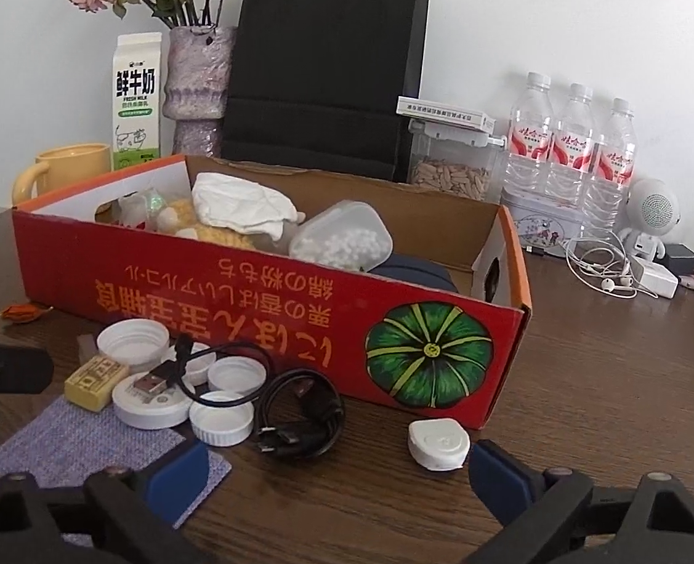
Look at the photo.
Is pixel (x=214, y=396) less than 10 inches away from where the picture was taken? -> yes
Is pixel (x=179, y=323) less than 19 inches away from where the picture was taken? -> yes
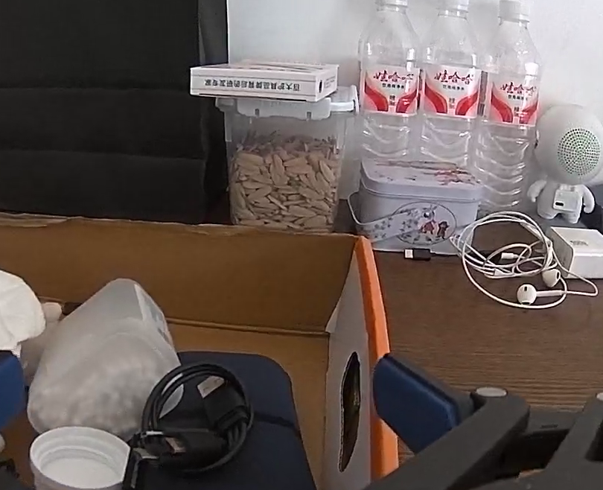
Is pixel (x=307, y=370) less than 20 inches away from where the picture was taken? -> yes
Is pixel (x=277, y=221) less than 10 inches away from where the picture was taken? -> no
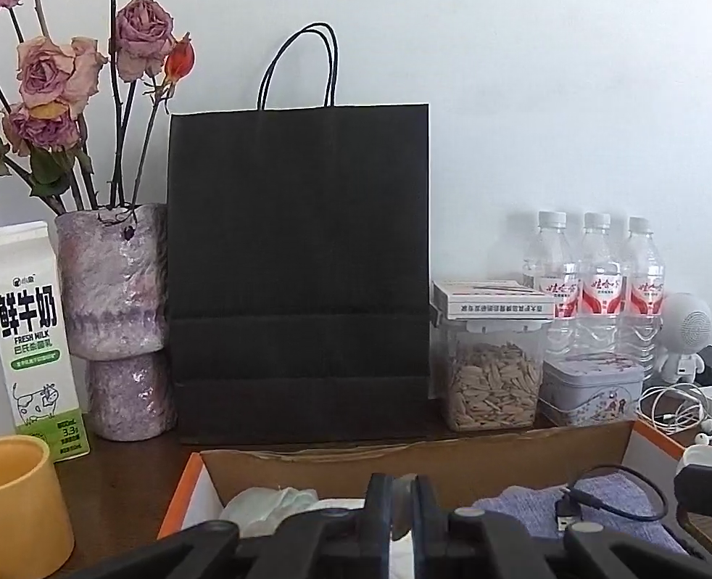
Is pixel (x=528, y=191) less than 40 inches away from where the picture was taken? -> yes
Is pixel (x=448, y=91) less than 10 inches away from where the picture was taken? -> no
